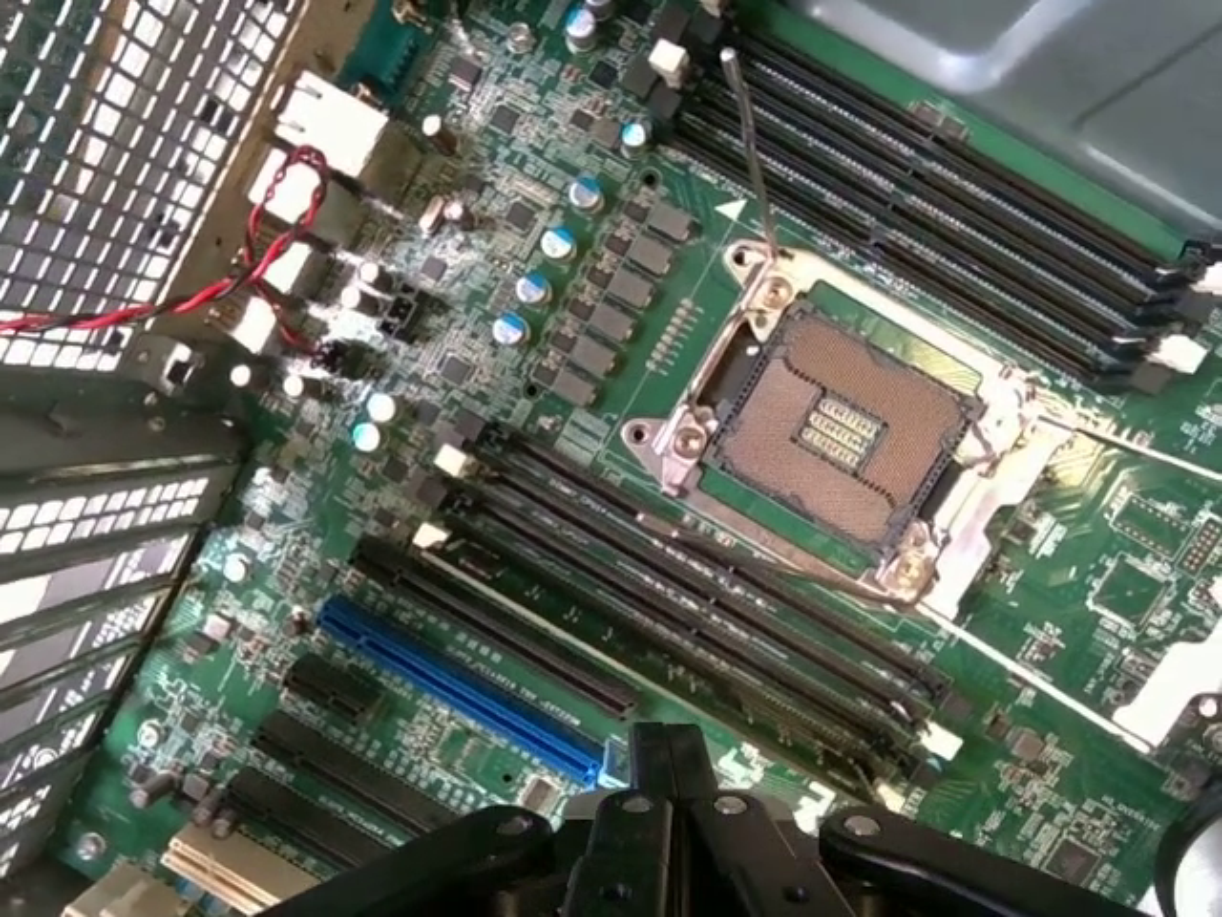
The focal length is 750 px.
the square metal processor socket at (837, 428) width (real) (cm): 5.7
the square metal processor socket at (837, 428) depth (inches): 8.2
